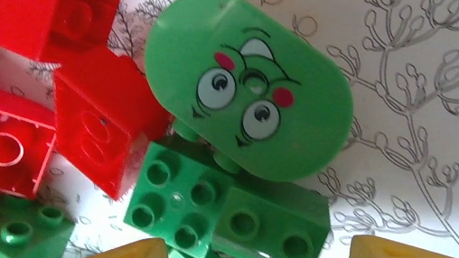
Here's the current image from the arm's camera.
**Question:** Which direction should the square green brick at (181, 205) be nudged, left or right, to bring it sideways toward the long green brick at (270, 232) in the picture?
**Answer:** right

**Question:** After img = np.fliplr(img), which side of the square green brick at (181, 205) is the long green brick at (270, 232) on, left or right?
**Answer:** left

